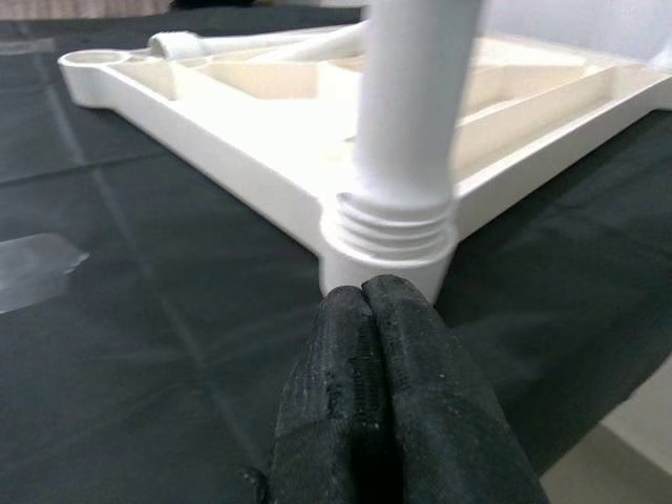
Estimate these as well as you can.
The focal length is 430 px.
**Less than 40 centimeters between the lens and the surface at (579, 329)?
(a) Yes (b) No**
a

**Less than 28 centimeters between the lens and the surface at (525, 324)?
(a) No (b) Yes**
b

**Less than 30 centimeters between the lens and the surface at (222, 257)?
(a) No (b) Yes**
b

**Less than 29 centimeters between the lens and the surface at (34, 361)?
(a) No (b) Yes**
b

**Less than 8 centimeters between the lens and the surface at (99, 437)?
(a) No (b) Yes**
a

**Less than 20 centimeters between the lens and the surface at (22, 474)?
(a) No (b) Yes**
b

